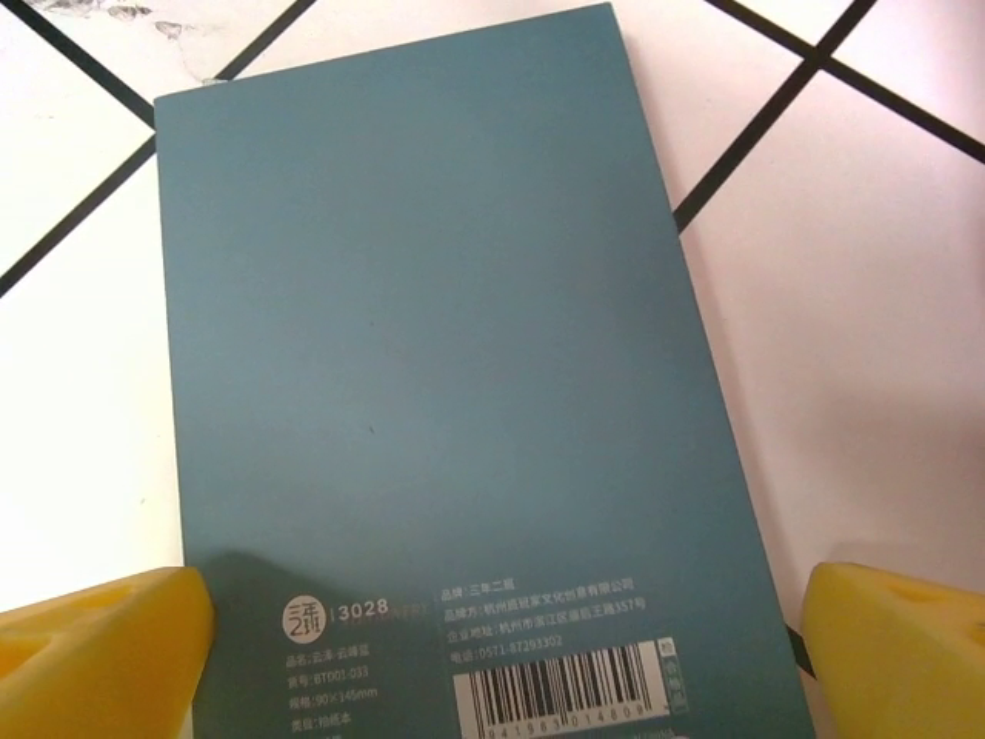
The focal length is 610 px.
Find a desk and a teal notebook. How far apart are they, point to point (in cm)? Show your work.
Desk: pixel (862, 308), depth ≈ 11.2 cm
Teal notebook: pixel (447, 385), depth ≈ 10.6 cm
Difference in the image plane ≈ 7.8 cm
Depth difference = 11.2 − 10.6 = 0.6 cm
Distance = √(difference in the image plane² + depth difference²) = √(7.8² + 0.6²) = 7.8 cm
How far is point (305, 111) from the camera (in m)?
0.11
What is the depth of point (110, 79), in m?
0.14
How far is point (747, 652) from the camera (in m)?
0.09
